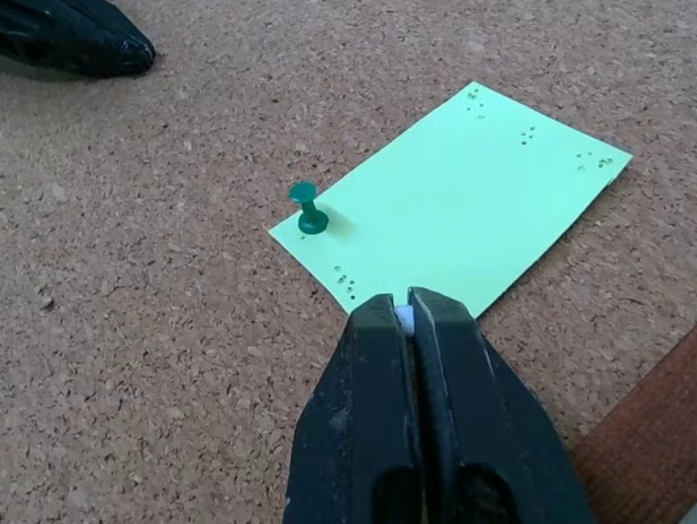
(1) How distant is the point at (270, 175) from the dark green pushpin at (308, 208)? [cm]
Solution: approximately 2.3 cm
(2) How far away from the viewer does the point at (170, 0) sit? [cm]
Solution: approximately 20.6 cm
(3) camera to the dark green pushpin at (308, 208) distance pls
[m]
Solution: approximately 0.127 m
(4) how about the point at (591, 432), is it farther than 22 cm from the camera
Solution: no
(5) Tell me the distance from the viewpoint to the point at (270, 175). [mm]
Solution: approximately 144 mm
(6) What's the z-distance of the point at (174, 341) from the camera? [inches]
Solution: approximately 4.7 in
